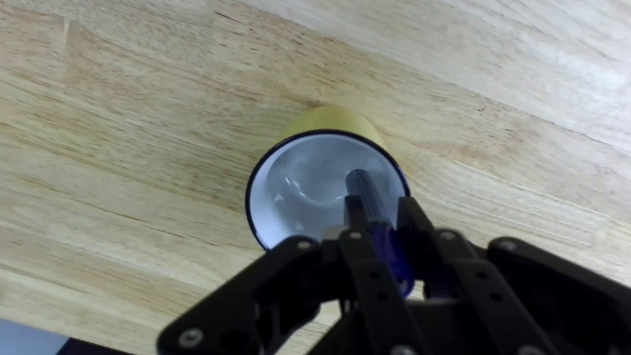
Could you check if the spot at pixel 508,32 is closer to the camera than 40 cm? Reply YES or NO.
Answer: YES
what is distance of the spot at pixel 352,16 to the camera
Answer: 24.4 cm
Tell me the distance from the viewpoint to the spot at pixel 61,244.
Answer: 33.7 cm
